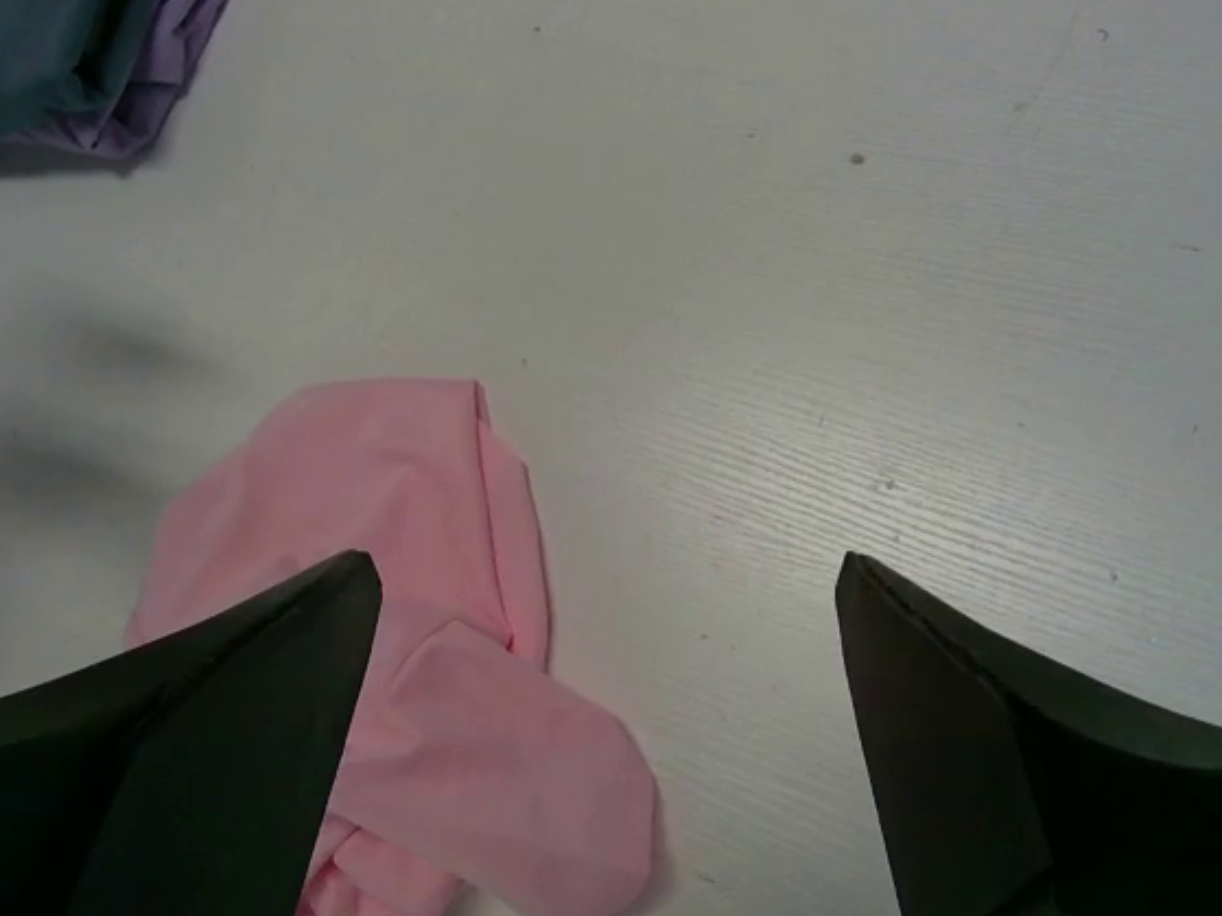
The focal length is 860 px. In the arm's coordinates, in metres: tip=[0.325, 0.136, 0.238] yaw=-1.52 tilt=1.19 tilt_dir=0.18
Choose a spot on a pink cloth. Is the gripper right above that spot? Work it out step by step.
Pink cloth: pixel (484, 774)
Where the gripper would land: (799, 663)
Error right in the image ≈ -0.114 m
Error up in the image ≈ -0.044 m
Image right, in the arm's axes = (cos(yaw), sin(yaw)) = (cos(-1.52), sin(-1.52)) = (0.051, -0.999)
Image up, in the arm's axes = (-sin(yaw), cos(yaw)) = (0.999, 0.051)
Move = error right × image right + error up × image up = -0.114 × (0.051, -0.999) + (-0.044) × (0.999, 0.051) = (-0.050, 0.112) m
New position = tip + move = (0.325, 0.136) + (-0.050, 0.112) = (0.275, 0.248) m
Length of the move = √((-0.050)² + 0.112²) = 0.123 m
Lined up (within 0.02 m)? 0.123 ≥ 0.02, so no
